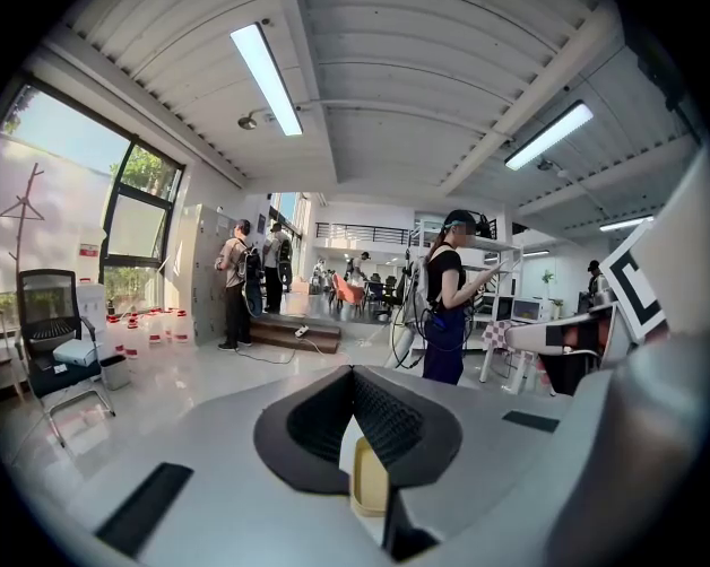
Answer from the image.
Pixel 237,215 and pixel 195,252: which of them is farther from the lens?
1. pixel 195,252
2. pixel 237,215
2
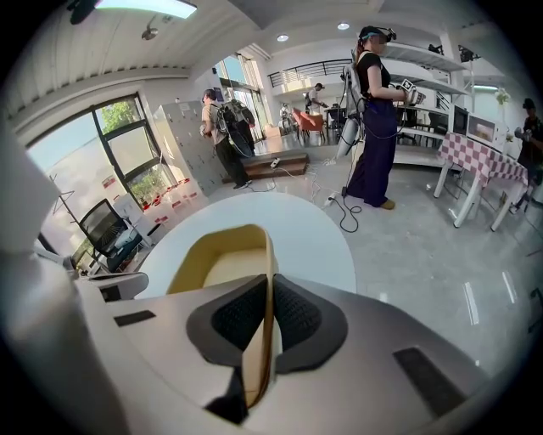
Pixel 365,281 and pixel 282,159: which of them is farther from the lens?
1. pixel 365,281
2. pixel 282,159
2
